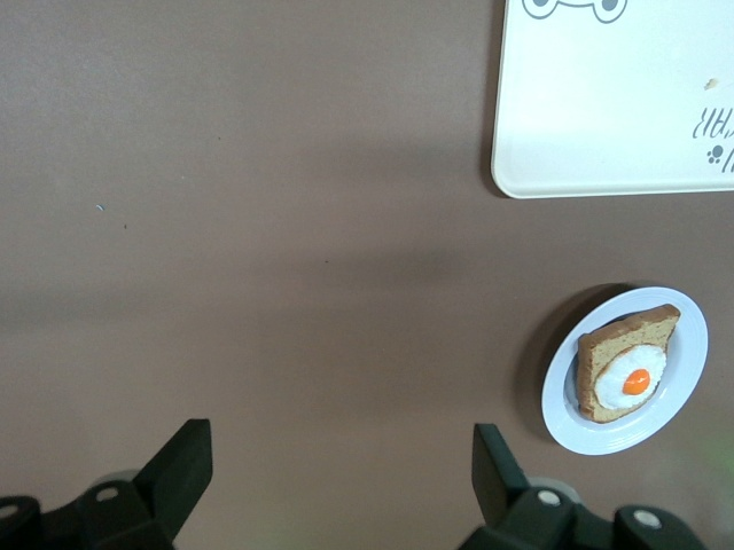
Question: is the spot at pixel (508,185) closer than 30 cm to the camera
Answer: no

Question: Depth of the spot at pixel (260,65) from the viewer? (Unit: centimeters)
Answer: 34.8 cm

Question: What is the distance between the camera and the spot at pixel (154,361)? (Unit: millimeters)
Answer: 406 mm

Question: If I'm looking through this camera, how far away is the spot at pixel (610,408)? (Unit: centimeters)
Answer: 51.4 cm

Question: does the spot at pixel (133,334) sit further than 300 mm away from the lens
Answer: yes

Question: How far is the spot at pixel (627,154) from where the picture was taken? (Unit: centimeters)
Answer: 44.8 cm

